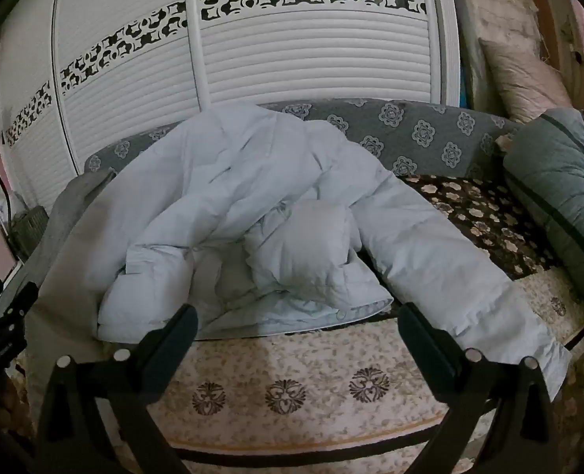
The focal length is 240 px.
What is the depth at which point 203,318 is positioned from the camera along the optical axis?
312 mm

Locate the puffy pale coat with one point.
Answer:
(257,219)

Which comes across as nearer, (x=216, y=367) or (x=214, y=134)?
(x=216, y=367)

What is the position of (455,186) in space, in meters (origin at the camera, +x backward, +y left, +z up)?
(-0.583, -0.482, 0.148)

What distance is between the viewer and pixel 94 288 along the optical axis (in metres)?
0.24

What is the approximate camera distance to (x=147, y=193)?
0.31m

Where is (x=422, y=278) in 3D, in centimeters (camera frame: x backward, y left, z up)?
(-30.7, -18.7, -6.0)

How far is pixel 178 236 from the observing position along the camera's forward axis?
284mm

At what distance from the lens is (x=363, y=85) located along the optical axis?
0.72 m

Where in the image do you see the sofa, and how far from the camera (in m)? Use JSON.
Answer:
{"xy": [414, 132], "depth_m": 0.610}

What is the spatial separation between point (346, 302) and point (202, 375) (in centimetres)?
21.8

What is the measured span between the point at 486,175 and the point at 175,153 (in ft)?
3.00

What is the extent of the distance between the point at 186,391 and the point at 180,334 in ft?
0.84

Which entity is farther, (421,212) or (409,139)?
(409,139)

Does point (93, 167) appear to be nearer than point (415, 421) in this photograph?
No

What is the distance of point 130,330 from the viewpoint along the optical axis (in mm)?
203

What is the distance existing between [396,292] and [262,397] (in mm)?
235

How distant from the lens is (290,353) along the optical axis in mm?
298

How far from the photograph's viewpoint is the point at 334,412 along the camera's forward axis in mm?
223
